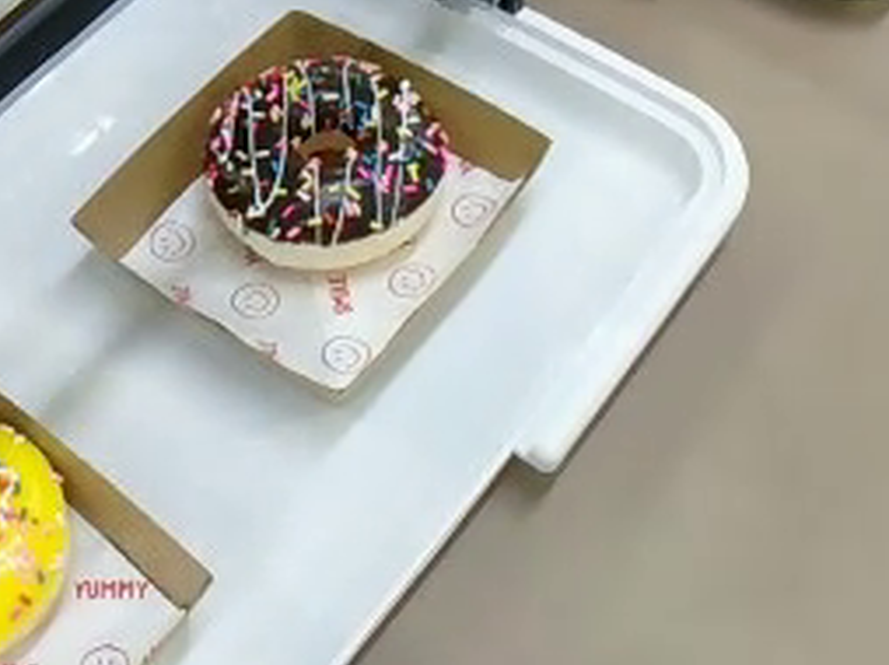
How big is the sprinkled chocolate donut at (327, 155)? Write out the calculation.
Physical span ≈ 9.2 cm
Edge pixels: (204, 162), (446, 162)
Span in the image = 446 − 204 = 242 px
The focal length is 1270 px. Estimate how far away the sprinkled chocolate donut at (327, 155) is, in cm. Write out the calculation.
Distance from the camera = focal length × physical span / span in the image = 1270 × 9.2 / 242 = 48.3 cm
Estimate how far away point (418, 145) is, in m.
0.477
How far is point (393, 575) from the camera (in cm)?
43.1
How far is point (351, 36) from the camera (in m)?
0.512
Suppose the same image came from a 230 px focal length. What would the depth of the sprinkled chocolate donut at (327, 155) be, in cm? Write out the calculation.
Distance from the camera = focal length × physical span / span in the image = 230 × 9.2 / 242 = 8.7 cm
